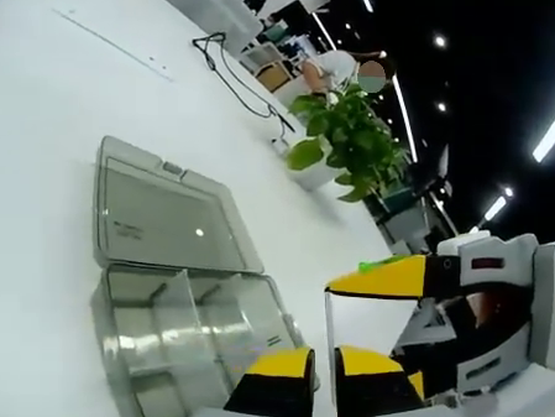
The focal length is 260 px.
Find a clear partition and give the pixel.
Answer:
(187, 322)

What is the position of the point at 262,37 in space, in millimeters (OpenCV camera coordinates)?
(-308, -2356, 3054)

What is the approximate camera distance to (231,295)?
225mm

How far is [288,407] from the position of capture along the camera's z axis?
0.058m

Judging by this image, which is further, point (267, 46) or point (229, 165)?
point (267, 46)

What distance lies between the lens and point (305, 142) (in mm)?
609

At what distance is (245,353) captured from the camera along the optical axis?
21.2cm

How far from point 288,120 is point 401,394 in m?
1.140

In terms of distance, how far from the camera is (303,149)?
61.0 centimetres

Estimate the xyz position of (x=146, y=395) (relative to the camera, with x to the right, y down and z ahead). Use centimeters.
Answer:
(-9.1, 11.3, 11.9)

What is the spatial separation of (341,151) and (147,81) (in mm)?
459

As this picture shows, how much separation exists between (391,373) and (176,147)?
32.9 cm

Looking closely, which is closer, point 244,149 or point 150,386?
point 150,386

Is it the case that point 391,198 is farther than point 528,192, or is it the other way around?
point 528,192

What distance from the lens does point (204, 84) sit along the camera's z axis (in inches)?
20.68

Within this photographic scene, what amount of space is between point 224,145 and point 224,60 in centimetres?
55.4

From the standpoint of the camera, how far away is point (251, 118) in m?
0.672

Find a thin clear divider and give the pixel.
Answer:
[328,322]

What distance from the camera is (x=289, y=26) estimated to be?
118.59 inches
